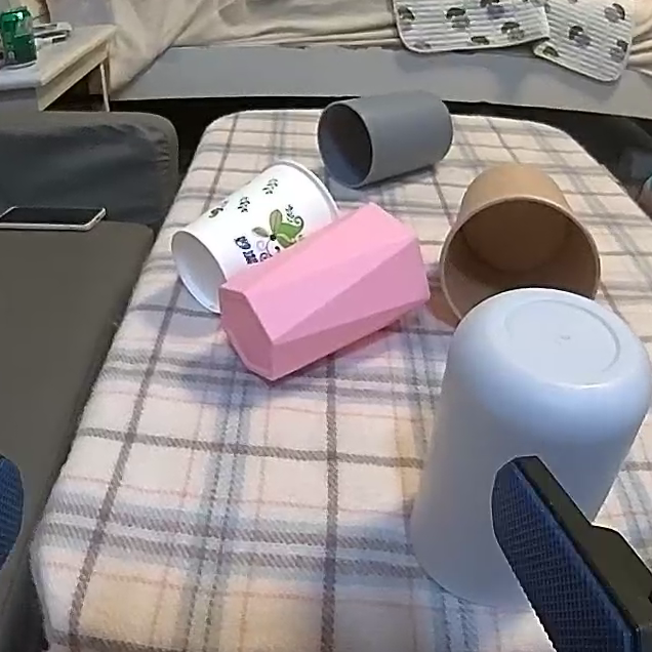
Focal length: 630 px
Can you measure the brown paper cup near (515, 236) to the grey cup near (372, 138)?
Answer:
Close to 14.0 centimeters.
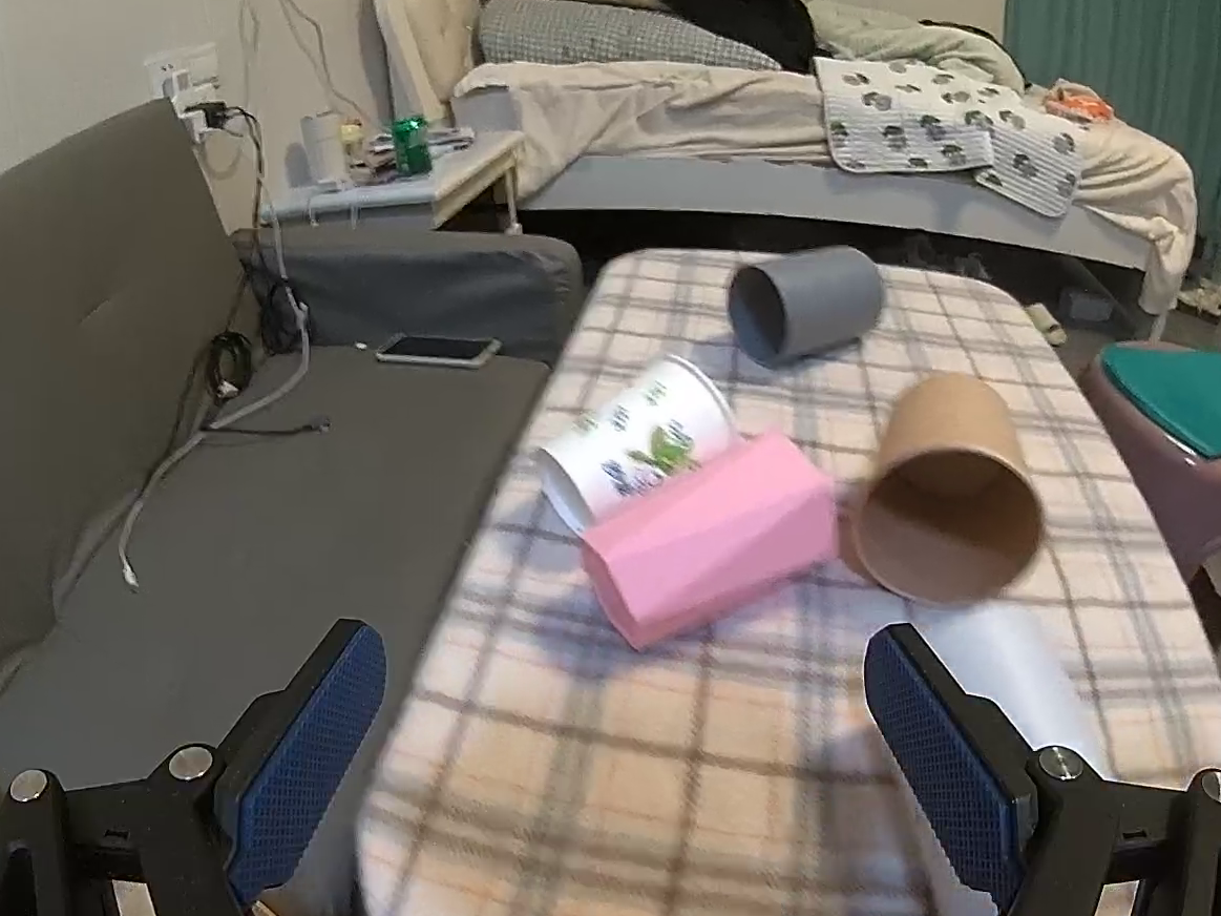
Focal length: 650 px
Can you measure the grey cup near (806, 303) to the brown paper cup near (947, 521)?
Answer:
Close to 16.9 centimeters.
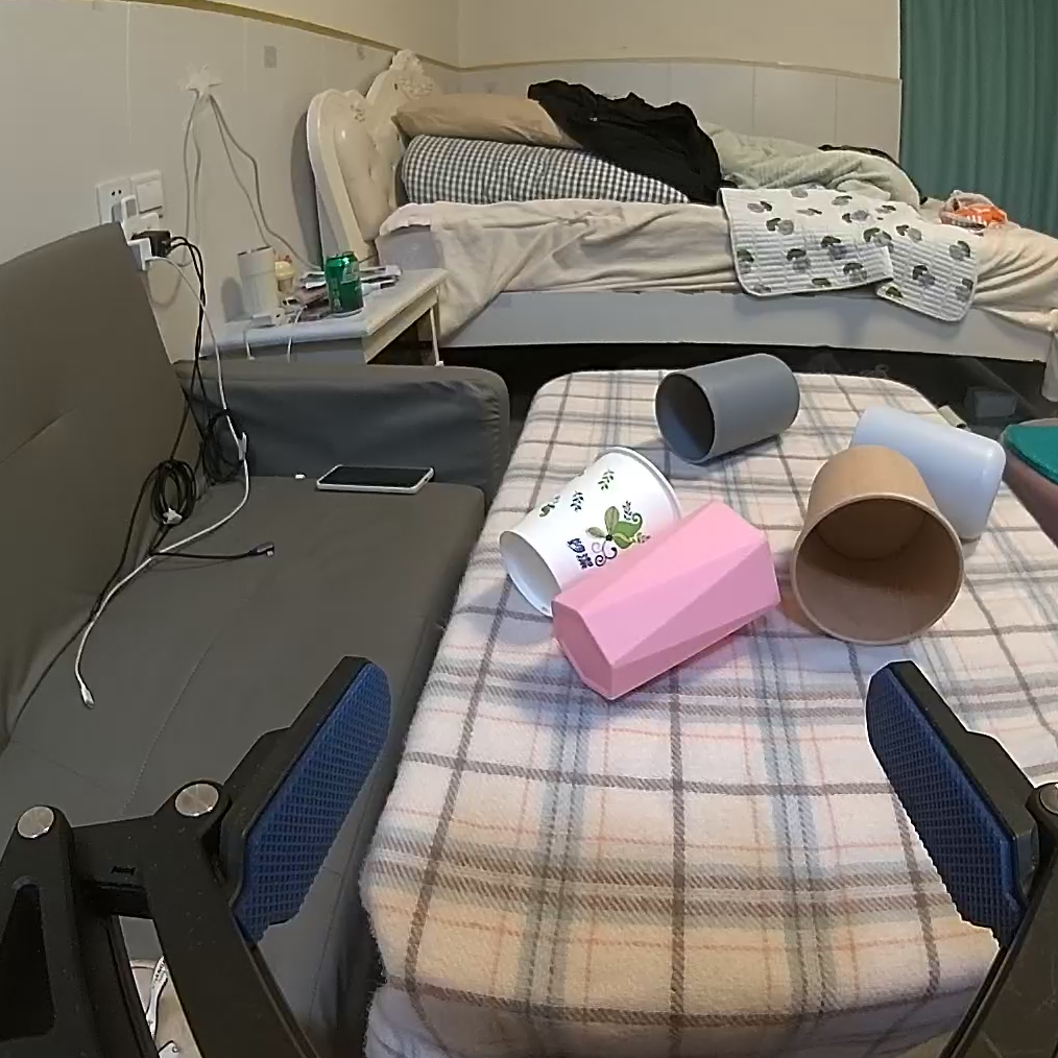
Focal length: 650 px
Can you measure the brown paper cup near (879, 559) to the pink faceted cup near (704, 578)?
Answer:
Close to 14.6 centimeters.
